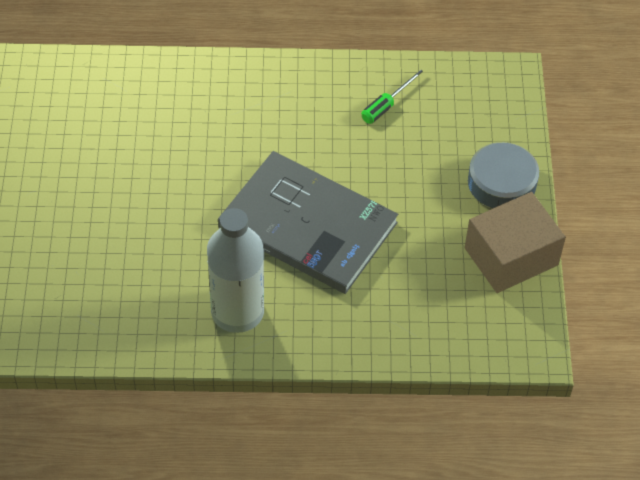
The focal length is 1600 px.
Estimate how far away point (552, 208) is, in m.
1.96
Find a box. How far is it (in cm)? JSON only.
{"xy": [514, 242], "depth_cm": 185.3}
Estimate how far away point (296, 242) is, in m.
1.90
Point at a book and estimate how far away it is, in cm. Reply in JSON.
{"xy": [313, 221], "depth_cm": 191.8}
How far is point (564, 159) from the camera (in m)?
2.84
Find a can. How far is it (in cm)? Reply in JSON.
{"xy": [502, 174], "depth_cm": 194.3}
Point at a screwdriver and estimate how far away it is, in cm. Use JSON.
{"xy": [383, 103], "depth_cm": 202.1}
